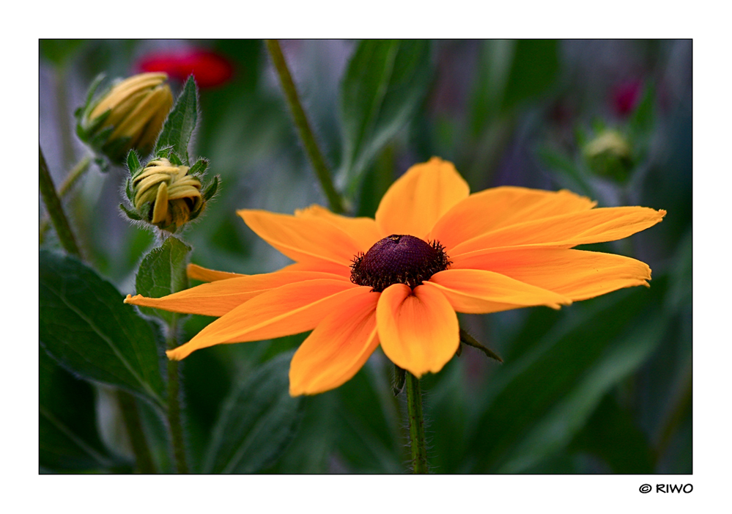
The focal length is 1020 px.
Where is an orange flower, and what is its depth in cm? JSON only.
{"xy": [410, 271], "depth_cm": 18.7}
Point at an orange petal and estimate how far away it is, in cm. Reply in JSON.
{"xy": [224, 293], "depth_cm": 18.6}
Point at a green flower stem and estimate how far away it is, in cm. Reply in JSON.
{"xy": [304, 126], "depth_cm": 24.1}
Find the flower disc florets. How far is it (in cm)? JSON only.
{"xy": [398, 262], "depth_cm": 18.7}
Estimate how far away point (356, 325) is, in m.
0.177
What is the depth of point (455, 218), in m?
0.204
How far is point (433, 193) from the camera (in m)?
0.220
